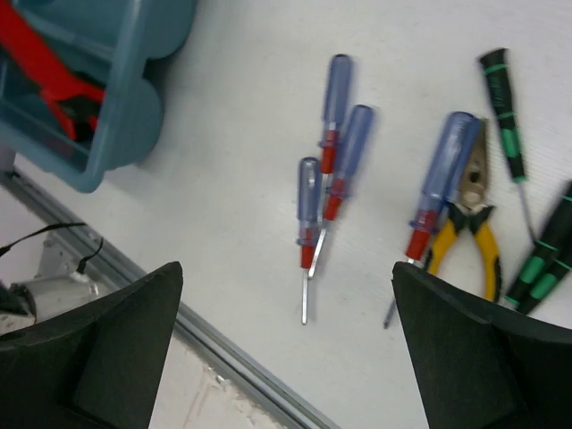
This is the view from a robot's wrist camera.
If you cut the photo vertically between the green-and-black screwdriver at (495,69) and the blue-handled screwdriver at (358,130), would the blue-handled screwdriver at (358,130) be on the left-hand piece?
Yes.

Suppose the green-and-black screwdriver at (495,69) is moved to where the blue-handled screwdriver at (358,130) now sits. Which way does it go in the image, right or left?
Left.

